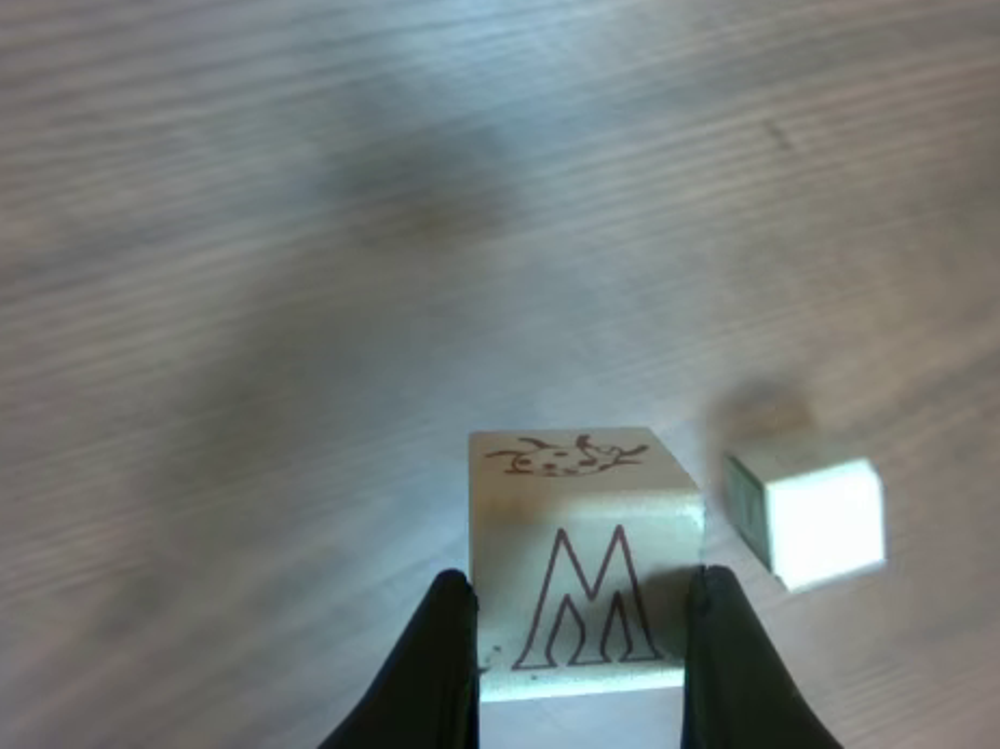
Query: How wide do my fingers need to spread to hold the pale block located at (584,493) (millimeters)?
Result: roughly 29mm
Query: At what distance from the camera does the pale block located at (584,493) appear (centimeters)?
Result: roughly 9.2cm
